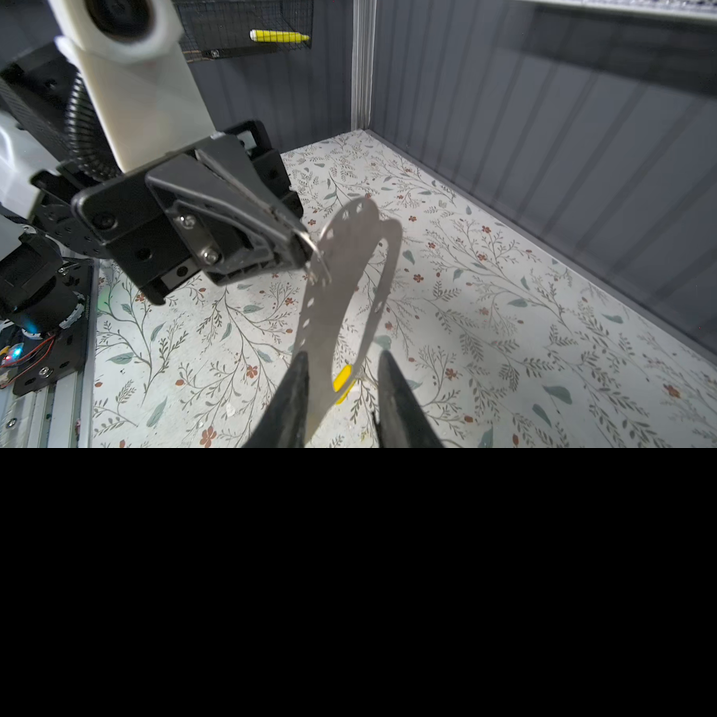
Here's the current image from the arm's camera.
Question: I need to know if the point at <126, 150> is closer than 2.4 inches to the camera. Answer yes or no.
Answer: No

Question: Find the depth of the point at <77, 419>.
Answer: It's about 12.1 inches away.

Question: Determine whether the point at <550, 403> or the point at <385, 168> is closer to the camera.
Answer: Pretty sure it's the point at <550, 403>.

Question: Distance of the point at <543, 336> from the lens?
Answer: Around 16.0 inches.

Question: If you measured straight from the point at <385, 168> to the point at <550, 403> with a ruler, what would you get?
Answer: 20.5 inches

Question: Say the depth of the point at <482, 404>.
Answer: 13.6 inches.

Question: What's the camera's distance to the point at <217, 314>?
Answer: Looks like 16.0 inches.

